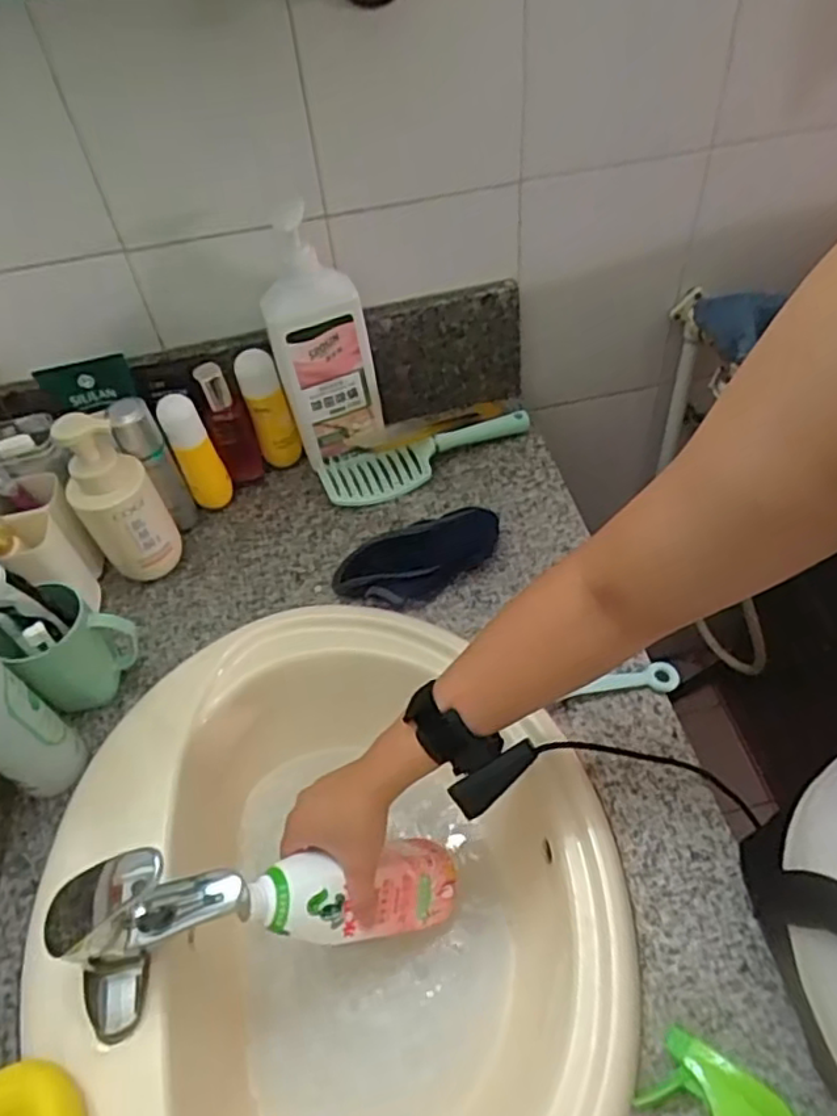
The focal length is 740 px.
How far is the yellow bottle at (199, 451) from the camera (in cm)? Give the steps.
Opposite edges: (168, 394), (221, 509)
Real size across the view: about 14.1 cm
Size in pixels = sqrt((221 - 168)^2 + (509 - 394)^2) = 127 px
Distance from the camera = focal length * real size / size in pixels = 740 * 14.1 / 127 = 82.2 cm
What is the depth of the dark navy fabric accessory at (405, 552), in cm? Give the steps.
Opposite edges: (334, 594), (500, 532)
Real size across the view: about 17.9 cm
Size in pixels = sqrt((500 - 334)^2 + (594 - 532)^2) = 177 px
Distance from the camera = focal length * real size / size in pixels = 740 * 17.9 / 177 = 74.8 cm
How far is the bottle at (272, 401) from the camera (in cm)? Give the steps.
Opposite edges: (247, 349), (288, 468)
Real size across the view: about 14.4 cm
Size in pixels = sqrt((288 - 247)^2 + (468 - 349)^2) = 126 px
Distance from the camera = focal length * real size / size in pixels = 740 * 14.4 / 126 = 84.6 cm
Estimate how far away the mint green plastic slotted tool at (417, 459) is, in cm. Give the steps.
Opposite edges: (319, 481), (530, 426)
Real size across the view: about 25.3 cm
Size in pixels = sqrt((530 - 319)^2 + (481 - 426)^2) = 218 px
Distance from the camera = focal length * real size / size in pixels = 740 * 25.3 / 218 = 85.9 cm
